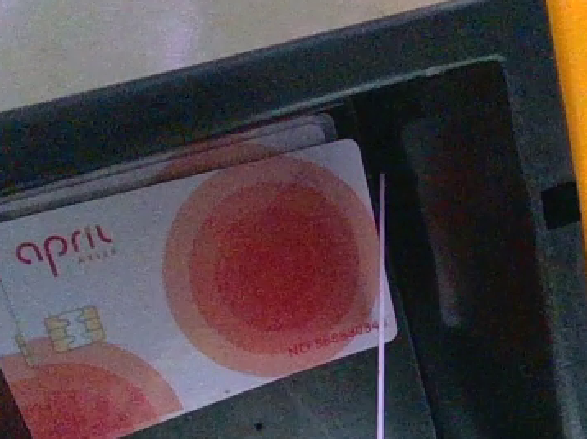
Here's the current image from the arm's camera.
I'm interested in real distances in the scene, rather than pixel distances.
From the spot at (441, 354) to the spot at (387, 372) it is 0.023 m.
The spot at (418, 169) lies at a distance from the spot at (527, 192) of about 0.040 m.
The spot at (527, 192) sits 0.101 m from the camera.
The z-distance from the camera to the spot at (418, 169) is 0.139 m.
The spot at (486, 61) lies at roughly 0.099 m from the camera.
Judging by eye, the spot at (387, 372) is 0.177 m from the camera.
